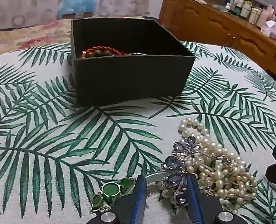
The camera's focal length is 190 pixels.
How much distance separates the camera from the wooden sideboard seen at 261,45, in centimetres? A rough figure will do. Looks like 107 cm.
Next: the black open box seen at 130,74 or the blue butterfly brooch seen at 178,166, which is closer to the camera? The blue butterfly brooch.
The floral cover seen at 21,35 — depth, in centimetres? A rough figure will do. Looks like 102 cm.
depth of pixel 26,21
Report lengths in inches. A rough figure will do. 63 in from the camera.
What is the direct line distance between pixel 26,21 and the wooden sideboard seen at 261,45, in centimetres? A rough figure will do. Just about 214 cm.
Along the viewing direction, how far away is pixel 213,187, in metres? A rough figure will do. 0.13 m, roughly.
